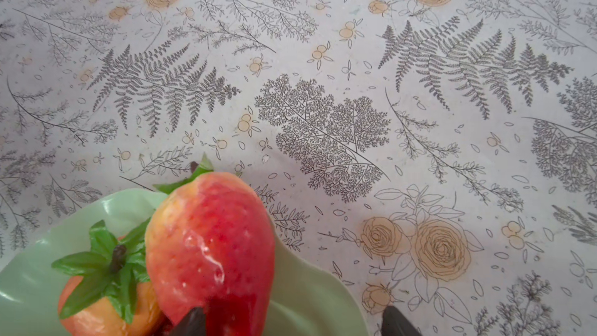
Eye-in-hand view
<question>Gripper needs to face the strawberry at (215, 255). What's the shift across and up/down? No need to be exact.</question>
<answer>Left: 1 inch, up: 1 inch</answer>
